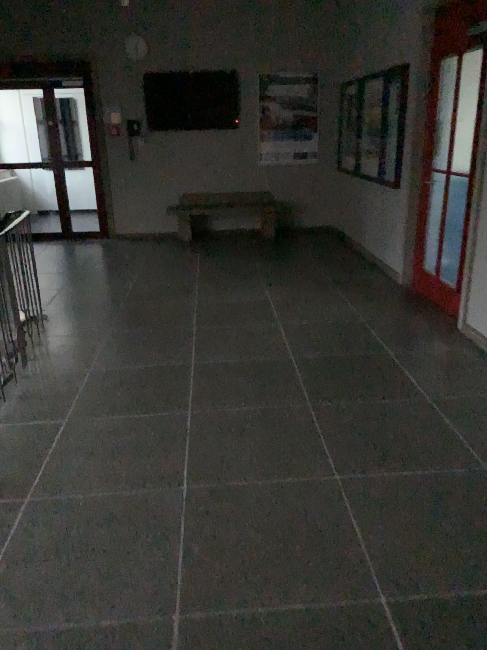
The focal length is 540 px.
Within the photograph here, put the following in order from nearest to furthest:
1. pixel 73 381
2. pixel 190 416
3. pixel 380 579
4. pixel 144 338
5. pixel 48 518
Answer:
pixel 380 579 < pixel 48 518 < pixel 190 416 < pixel 73 381 < pixel 144 338

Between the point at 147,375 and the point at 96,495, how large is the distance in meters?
1.20

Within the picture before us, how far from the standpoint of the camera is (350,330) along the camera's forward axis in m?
4.10

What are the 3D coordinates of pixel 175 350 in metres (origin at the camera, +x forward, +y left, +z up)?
(3.87, 0.48, -0.23)

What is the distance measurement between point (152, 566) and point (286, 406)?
1.29 meters

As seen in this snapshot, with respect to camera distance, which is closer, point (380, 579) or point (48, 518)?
point (380, 579)

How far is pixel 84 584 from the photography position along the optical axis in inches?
74.7

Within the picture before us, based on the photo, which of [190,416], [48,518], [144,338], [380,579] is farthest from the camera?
[144,338]

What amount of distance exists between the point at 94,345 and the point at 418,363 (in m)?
2.31

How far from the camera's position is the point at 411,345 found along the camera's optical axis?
3812 millimetres

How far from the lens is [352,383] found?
3285 mm

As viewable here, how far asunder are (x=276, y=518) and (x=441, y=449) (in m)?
0.94

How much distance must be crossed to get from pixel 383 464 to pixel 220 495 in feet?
2.53

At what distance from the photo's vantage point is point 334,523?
2.14 m

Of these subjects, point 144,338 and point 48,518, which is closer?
point 48,518

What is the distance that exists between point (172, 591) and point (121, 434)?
110 cm

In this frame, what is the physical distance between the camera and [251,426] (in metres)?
2.86

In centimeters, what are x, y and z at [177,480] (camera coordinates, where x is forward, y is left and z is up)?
(245, 29, -74)

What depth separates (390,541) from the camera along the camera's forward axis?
2043 millimetres

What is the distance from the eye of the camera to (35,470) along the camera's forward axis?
2.57 metres

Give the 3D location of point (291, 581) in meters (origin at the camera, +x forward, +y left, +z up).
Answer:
(1.88, -0.17, -0.92)

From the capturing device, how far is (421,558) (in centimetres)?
196
